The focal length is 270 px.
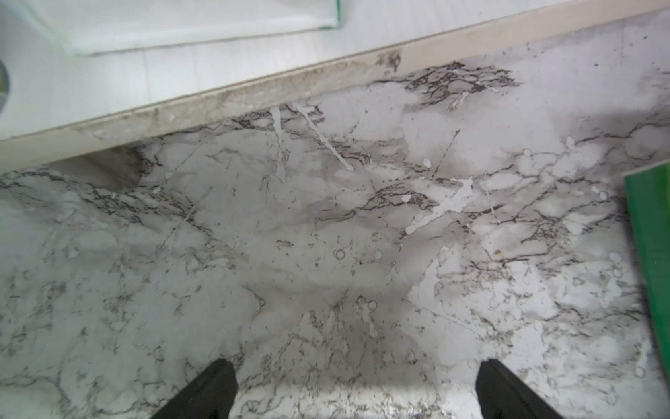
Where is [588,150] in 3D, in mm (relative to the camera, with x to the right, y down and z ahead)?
(145, -32, 146)

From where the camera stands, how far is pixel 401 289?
0.14 meters

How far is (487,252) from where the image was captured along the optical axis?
139 millimetres

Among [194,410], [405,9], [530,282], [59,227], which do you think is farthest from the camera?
[59,227]

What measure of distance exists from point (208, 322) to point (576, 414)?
189mm

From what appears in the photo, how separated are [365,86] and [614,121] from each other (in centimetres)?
14.6

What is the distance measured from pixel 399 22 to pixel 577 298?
152 mm

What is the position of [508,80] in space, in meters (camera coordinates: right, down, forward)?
(0.104, -0.072, 0.157)

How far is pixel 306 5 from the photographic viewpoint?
0.09 m

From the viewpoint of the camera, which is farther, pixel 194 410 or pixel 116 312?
pixel 116 312

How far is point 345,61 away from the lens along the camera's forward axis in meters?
0.10

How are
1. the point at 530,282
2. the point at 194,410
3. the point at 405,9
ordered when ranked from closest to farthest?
the point at 194,410 → the point at 405,9 → the point at 530,282

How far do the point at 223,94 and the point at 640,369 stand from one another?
0.23 metres

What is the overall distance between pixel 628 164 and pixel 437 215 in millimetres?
113

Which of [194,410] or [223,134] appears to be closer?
[194,410]

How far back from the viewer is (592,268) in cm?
13.4

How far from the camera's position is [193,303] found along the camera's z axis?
0.14 meters

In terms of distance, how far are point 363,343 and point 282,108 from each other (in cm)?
13.1

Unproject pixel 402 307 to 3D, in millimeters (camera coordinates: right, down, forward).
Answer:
(35, 48, 136)

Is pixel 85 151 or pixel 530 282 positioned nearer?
pixel 85 151

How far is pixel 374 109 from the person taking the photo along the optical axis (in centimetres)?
15.8

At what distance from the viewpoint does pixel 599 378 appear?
123 mm

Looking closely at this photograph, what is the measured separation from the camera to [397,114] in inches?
6.17
